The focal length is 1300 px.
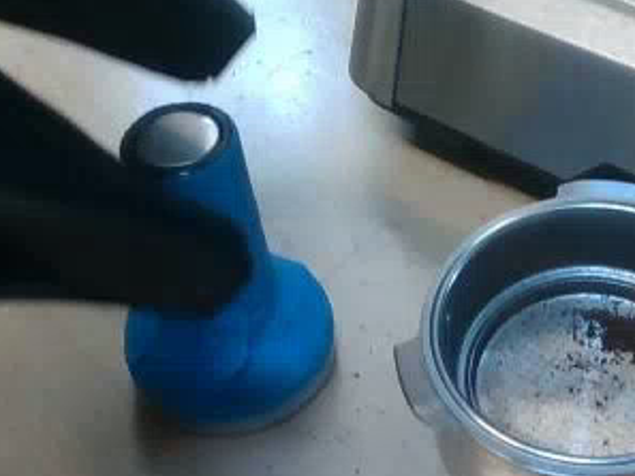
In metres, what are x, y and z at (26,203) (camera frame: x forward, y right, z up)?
(0.216, -0.048, 0.006)

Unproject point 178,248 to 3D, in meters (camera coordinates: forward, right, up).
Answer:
(0.242, -0.026, -0.002)

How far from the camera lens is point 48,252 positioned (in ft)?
0.770

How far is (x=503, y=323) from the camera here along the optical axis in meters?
0.252

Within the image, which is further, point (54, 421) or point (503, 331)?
point (54, 421)

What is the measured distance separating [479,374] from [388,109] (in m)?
0.124

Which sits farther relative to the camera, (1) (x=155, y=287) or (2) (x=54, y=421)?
(2) (x=54, y=421)

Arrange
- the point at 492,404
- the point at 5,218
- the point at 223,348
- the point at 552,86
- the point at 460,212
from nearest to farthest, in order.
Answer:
the point at 5,218, the point at 492,404, the point at 223,348, the point at 552,86, the point at 460,212

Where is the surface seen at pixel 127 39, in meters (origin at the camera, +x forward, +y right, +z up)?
(0.292, -0.042, 0.044)

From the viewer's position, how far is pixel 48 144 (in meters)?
0.224

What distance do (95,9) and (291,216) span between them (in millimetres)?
91

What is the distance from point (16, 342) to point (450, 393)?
0.147 meters

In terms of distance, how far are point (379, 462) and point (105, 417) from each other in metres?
0.068

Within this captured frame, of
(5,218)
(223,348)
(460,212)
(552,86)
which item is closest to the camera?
(5,218)

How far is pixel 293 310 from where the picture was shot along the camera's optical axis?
1.001 feet

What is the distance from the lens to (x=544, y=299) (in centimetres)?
25.5

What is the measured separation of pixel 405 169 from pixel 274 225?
0.132 ft

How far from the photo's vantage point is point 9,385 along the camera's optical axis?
0.324 metres

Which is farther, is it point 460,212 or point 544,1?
point 460,212

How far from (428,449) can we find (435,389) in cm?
7.0

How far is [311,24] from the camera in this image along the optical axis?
16.35 inches

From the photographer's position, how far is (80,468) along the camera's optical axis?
11.92 inches

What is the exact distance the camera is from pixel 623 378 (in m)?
0.246
